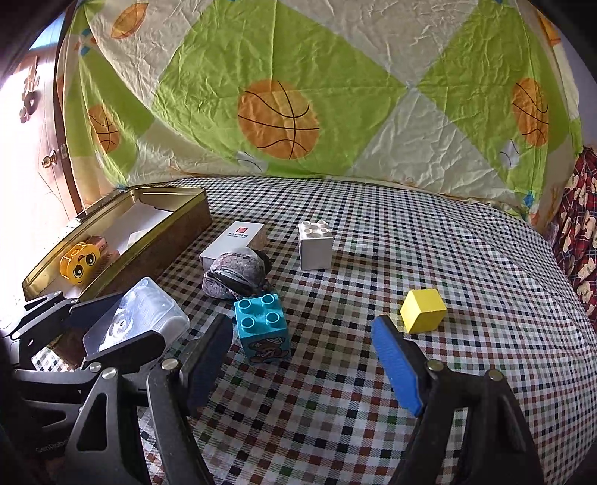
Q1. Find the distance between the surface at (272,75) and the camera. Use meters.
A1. 0.307 m

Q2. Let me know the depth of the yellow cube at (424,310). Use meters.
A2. 0.153 m

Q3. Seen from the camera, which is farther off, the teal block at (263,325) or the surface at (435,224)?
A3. the surface at (435,224)

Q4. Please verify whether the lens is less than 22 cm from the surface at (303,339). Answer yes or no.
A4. yes

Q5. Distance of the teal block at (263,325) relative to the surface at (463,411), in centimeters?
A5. 16.0 cm

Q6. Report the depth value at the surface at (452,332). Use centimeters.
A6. 16.4 cm

